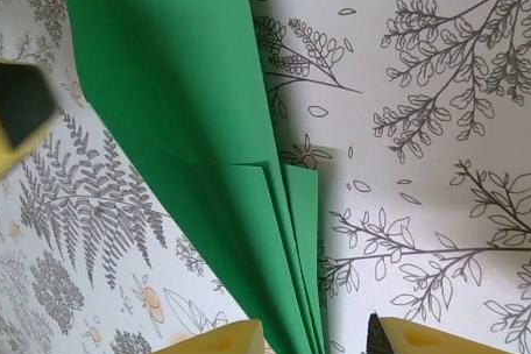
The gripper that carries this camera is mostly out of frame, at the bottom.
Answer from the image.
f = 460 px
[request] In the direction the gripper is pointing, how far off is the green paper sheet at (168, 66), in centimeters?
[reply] 8.4 centimeters
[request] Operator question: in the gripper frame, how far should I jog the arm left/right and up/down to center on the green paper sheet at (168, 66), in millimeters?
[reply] 49 millimeters to the left, 37 millimeters up
